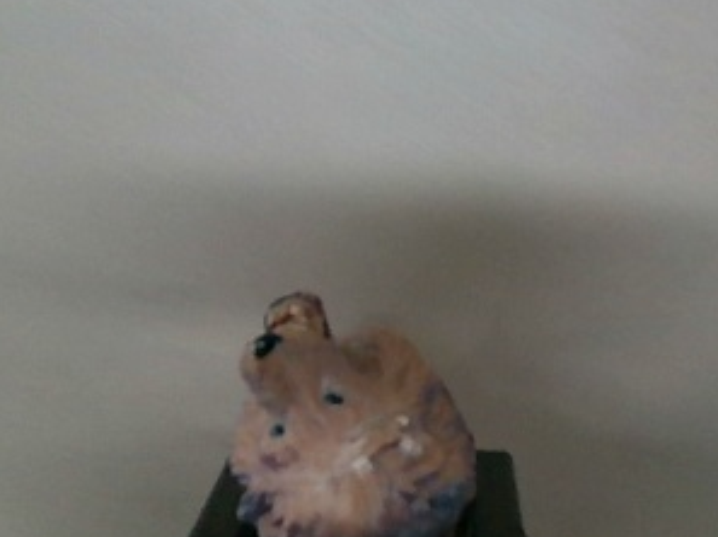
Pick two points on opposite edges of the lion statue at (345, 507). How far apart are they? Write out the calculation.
Actual size ≈ 3.2 cm
Endpoints: (240, 507), (470, 507)
Size in the image = 470 - 240 = 230 px
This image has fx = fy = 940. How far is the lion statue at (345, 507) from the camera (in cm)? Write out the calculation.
Depth = focal length · actual size / size in the image = 940 · 3.2 / 230 = 13.1 cm
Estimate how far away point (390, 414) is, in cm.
13.1
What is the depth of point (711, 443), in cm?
22.1
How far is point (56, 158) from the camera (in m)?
0.218
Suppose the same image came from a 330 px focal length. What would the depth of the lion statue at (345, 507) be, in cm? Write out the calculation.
Depth = focal length · actual size / size in the image = 330 · 3.2 / 230 = 4.6 cm
